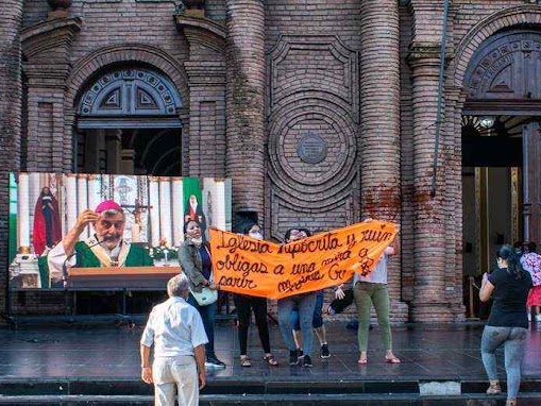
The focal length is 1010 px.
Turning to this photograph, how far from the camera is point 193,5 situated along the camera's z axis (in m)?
20.0

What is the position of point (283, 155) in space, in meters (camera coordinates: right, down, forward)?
(0.25, -0.94, 20.09)

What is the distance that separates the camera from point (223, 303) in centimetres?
1911

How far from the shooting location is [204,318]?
39.5 ft

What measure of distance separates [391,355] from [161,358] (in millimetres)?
5178

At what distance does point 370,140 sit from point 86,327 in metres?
6.49

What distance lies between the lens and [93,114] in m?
20.3

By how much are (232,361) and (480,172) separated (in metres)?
17.3

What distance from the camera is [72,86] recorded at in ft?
65.9

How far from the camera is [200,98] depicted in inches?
789

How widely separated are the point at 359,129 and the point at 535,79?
381 cm

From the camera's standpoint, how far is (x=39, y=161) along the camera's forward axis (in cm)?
1988

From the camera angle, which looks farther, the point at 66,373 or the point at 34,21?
the point at 34,21

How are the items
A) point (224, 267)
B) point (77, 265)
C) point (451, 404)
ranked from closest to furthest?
point (451, 404) < point (224, 267) < point (77, 265)

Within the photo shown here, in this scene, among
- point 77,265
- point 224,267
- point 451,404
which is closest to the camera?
point 451,404

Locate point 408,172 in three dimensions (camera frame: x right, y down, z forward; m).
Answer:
(2.74, -0.60, 20.12)

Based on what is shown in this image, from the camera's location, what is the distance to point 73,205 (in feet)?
59.3

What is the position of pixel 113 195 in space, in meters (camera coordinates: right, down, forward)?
(-2.85, -0.14, 18.22)

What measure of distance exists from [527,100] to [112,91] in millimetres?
8424

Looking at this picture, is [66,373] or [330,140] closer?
[66,373]

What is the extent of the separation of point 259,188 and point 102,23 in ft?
15.2

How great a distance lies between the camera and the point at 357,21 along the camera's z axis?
2032cm

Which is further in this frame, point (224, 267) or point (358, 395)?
point (224, 267)
